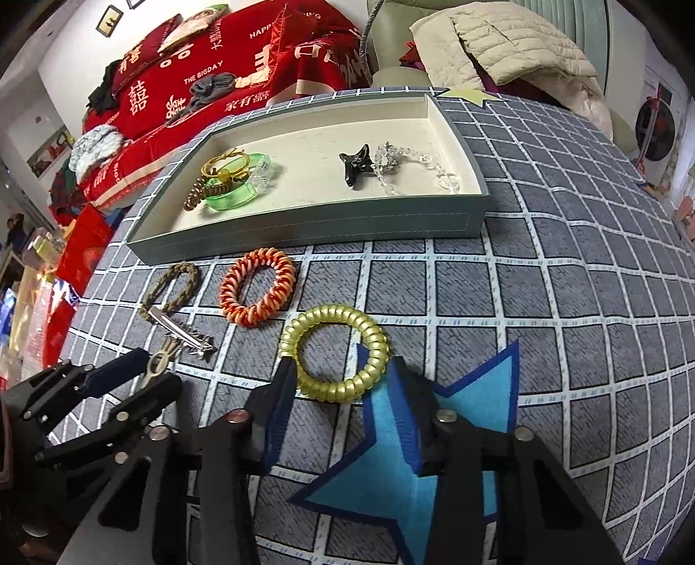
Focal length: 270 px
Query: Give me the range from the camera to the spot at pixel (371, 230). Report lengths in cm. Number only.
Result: 16.6
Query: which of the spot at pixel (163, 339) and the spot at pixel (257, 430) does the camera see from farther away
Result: spot at pixel (163, 339)
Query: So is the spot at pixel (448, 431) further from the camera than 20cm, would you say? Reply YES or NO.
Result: NO
